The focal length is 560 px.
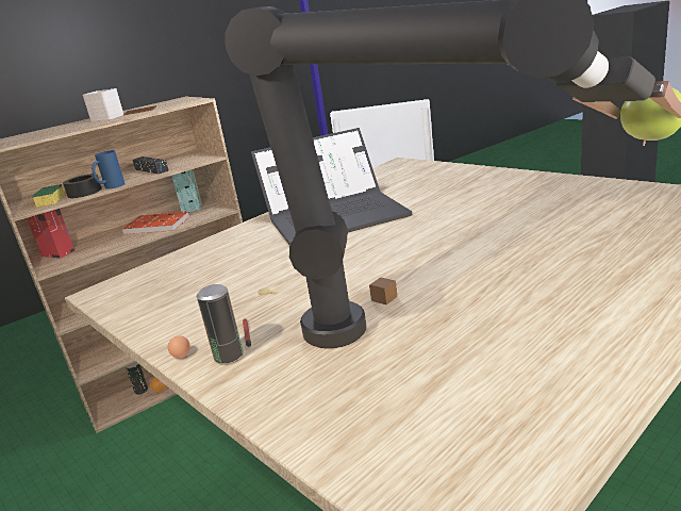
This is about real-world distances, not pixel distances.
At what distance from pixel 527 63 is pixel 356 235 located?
85.0 centimetres

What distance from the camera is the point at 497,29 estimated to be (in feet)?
2.026

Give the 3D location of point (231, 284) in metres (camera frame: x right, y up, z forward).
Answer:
(-0.247, -0.066, 1.260)

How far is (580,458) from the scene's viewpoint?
0.679 meters

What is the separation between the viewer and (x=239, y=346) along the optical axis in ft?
3.181

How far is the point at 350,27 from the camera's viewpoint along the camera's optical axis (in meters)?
0.706

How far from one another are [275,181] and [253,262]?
355mm

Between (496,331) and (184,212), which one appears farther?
(184,212)

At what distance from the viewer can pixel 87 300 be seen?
1292 mm

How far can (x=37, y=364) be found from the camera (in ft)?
8.194

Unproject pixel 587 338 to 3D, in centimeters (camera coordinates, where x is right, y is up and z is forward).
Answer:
(38.6, -12.9, 89.5)

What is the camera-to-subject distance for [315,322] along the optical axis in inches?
38.84

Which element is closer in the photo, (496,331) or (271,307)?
(496,331)

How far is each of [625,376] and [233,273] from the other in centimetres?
84.0

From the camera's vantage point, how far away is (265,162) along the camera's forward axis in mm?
1633

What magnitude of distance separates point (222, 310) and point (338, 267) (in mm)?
206

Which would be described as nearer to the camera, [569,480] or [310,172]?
[569,480]
